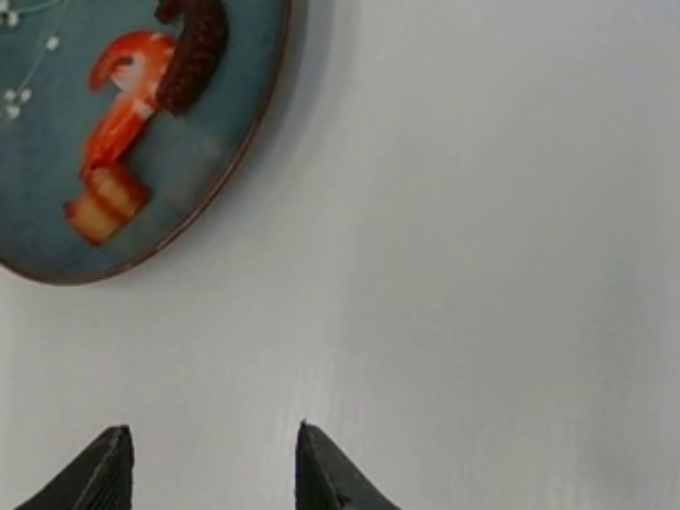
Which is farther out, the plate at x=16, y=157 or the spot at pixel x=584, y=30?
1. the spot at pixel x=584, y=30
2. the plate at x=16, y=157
2. the plate at x=16, y=157
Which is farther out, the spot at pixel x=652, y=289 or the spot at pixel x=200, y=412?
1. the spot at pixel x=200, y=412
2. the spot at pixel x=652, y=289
1. the spot at pixel x=200, y=412
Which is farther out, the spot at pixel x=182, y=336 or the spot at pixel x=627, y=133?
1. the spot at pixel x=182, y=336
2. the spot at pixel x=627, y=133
1. the spot at pixel x=182, y=336
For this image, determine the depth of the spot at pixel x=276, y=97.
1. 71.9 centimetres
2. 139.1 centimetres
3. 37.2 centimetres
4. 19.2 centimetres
3. 37.2 centimetres
